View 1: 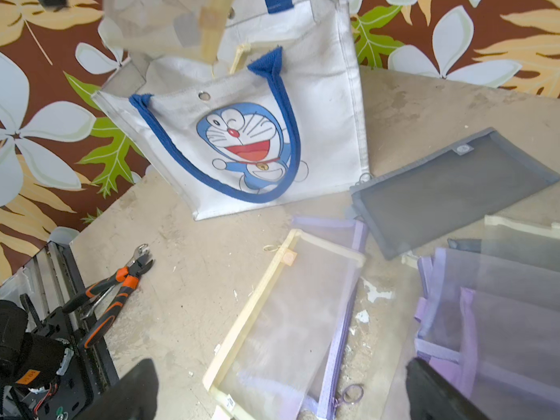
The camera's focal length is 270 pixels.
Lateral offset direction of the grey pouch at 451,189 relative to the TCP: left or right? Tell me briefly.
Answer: From what I can see, right.
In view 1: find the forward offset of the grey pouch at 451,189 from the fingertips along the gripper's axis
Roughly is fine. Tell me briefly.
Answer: Estimated 288 millimetres.
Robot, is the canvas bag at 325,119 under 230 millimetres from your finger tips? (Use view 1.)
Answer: nope
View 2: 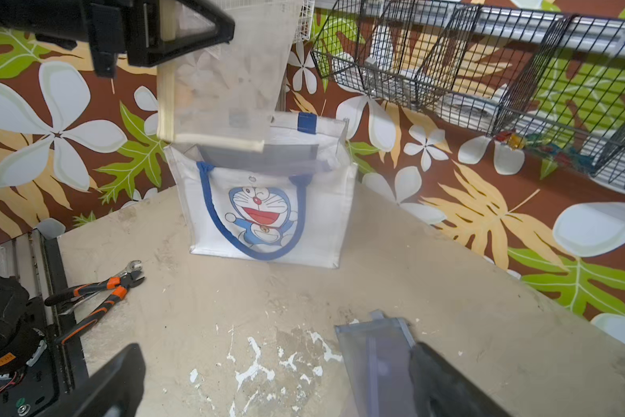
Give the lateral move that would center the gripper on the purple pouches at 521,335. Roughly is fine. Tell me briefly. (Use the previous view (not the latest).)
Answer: My estimate is 205 millimetres right.
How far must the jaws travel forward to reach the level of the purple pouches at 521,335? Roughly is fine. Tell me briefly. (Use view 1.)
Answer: 104 millimetres from the fingertips.
